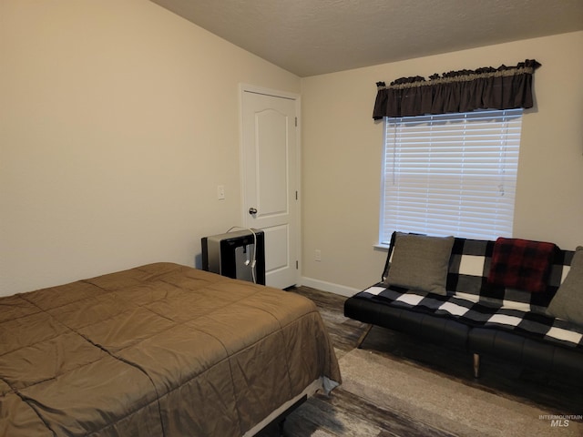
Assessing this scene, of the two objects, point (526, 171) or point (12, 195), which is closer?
point (12, 195)

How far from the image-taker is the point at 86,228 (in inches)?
93.0

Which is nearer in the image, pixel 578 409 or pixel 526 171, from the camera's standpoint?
pixel 578 409

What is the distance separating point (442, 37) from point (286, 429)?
287 cm

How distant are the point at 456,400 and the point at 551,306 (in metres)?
0.91

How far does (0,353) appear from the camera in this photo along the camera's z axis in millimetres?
1357

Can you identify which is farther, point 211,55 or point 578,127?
point 211,55

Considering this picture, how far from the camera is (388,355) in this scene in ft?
8.72

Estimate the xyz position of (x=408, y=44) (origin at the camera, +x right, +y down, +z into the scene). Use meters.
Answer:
(0.94, -1.40, 2.86)

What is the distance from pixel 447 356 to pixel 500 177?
1471 mm

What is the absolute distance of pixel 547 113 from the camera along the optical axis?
2.61 metres

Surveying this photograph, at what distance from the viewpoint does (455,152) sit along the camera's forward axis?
3078 millimetres

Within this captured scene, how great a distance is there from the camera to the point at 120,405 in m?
1.11

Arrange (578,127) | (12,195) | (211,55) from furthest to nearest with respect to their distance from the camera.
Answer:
(211,55) > (578,127) > (12,195)

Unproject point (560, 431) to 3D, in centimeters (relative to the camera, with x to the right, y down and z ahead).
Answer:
(142, 112, 189)

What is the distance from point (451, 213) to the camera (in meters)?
3.17

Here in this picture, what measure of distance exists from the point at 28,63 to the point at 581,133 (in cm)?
358

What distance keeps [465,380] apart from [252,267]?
178cm

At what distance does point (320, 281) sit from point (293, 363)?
237cm

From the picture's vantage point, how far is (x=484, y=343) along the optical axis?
217 cm

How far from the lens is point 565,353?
76.4 inches

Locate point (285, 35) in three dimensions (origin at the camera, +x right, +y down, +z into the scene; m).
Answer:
(-0.05, -1.50, 2.93)

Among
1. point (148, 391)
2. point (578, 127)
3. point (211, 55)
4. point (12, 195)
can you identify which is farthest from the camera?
point (211, 55)
